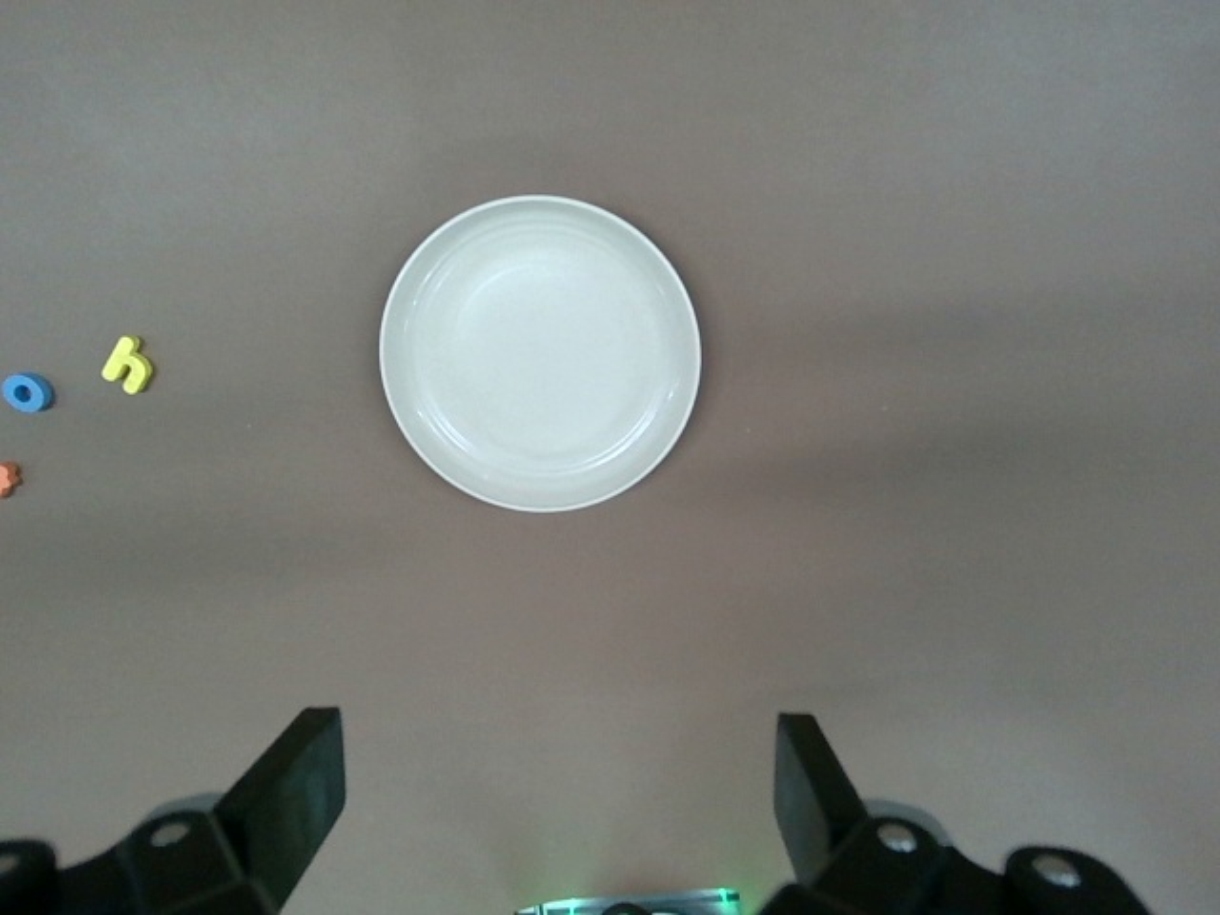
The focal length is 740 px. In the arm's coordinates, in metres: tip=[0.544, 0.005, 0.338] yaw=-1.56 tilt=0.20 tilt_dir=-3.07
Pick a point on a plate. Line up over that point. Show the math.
Plate: at (540, 332)
Spot straight below the gripper: (586, 394)
Gap right in the picture ~ -0.028 m
Gap up in the picture ~ 0.041 m
Picture right, in the arm's axes = (cos(yaw), sin(yaw)) = (cos(-1.56), sin(-1.56)) = (0.011, -1.000)
Picture up, in the arm's axes = (-sin(yaw), cos(yaw)) = (1.000, 0.011)
Move = gap right * picture right + gap up * picture up = -0.028 * (0.011, -1.000) + 0.041 * (1.000, 0.011) = (0.041, 0.028) m
Target = tip + move = (0.544, 0.005) + (0.041, 0.028) = (0.585, 0.033) m
Distance to move = sqrt(0.041**2 + 0.028**2) = 0.050 m
Lined up before the move (within 0.02 m)? 0.050 >= 0.02, so no
